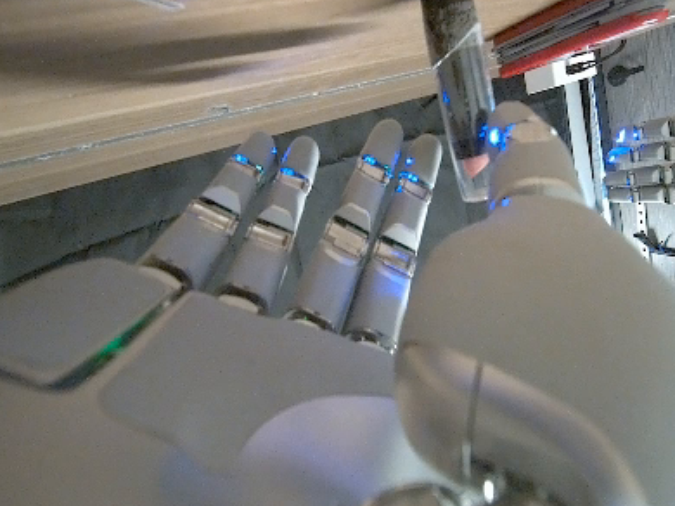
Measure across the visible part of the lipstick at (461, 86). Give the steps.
Actual size ~ 1.9 cm
Opposite edges: (439, 91), (490, 81)
Size in pixels = sqrt((490 - 439)**2 + (91 - 81)**2) = 52 px
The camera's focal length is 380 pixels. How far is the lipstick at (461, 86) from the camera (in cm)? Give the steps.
Depth = focal length * actual size / size in pixels = 380 * 1.9 / 52 = 13.9 cm
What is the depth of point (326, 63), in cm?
21.5
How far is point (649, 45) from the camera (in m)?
1.64
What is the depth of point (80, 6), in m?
0.09
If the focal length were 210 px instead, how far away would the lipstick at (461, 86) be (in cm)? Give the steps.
Depth = focal length * actual size / size in pixels = 210 * 1.9 / 52 = 7.7 cm
